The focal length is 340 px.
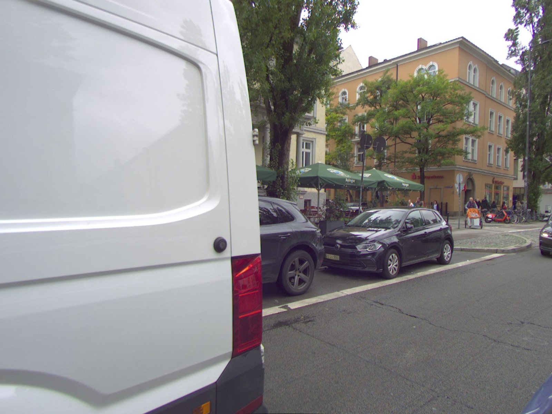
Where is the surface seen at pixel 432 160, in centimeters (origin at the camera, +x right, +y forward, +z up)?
(1537, 3299, 439)

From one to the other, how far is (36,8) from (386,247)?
6467 mm

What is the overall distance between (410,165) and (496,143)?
1180 cm

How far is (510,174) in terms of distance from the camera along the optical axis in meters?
42.2

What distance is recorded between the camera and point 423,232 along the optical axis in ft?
24.8

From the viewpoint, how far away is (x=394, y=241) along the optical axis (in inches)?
265

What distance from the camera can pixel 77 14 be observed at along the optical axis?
1072mm

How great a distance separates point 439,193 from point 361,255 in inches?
1250

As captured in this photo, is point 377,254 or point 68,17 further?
point 377,254

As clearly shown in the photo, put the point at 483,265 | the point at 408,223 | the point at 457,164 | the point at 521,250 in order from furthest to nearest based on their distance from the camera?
the point at 457,164, the point at 521,250, the point at 483,265, the point at 408,223

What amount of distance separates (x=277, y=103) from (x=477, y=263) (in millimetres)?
8890

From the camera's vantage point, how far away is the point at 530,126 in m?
28.1

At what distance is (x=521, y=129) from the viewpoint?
1139 inches

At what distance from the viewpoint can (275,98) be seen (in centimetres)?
144

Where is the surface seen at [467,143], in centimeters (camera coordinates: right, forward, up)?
(1984, 3467, 631)

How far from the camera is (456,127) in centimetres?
3306

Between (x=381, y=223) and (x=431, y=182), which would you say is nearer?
(x=381, y=223)

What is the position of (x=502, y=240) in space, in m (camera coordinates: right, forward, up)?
(8.40, 12.41, -1.21)

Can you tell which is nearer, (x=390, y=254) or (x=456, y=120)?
(x=390, y=254)

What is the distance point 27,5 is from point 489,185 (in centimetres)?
4506

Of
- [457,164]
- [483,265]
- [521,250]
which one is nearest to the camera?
[483,265]

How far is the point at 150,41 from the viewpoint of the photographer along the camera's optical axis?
3.78 ft

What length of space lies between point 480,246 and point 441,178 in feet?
84.7
